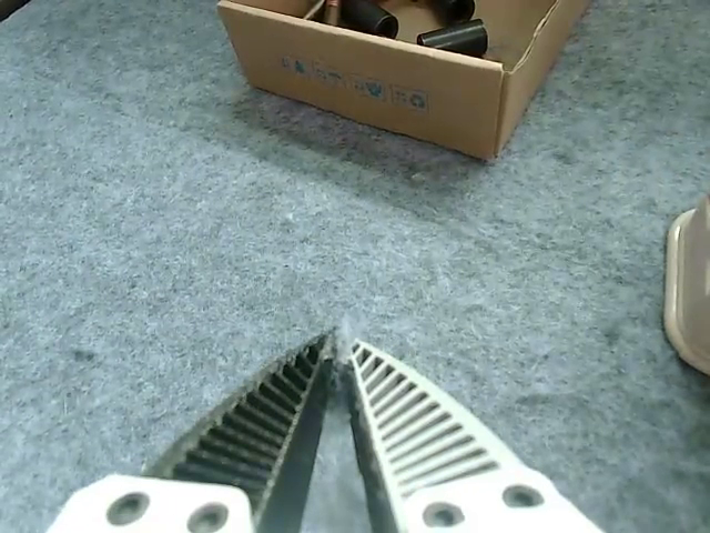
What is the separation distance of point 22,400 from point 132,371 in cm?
4.7

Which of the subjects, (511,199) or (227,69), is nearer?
(511,199)

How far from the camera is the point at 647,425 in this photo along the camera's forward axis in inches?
6.62

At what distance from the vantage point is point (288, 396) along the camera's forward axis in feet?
0.367

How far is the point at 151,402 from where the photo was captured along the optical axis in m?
0.199

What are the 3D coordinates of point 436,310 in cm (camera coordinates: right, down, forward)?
(3.3, 1.8, 20.1)

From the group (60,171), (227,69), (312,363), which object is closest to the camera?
(312,363)

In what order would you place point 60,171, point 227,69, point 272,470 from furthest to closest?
point 227,69, point 60,171, point 272,470

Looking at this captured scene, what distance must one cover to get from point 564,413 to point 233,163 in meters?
0.192

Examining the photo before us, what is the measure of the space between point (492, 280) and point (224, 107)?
0.181 metres

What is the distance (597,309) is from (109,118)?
0.278 metres

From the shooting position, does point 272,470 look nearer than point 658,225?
Yes

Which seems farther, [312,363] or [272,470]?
[312,363]

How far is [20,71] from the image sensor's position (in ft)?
1.102

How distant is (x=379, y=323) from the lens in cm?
20.2

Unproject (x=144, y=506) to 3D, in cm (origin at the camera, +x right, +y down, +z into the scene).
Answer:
(-3.1, 3.5, 7.4)

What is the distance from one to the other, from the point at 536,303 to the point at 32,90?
331 millimetres

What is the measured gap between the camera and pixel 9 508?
184 millimetres

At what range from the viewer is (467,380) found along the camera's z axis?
18.5cm

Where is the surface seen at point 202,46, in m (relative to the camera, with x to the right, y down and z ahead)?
(-0.097, -0.140, 0.321)

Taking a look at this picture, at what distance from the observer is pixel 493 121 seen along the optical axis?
21.3 cm

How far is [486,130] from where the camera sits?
0.718 feet

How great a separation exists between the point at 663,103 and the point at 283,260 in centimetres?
19.5
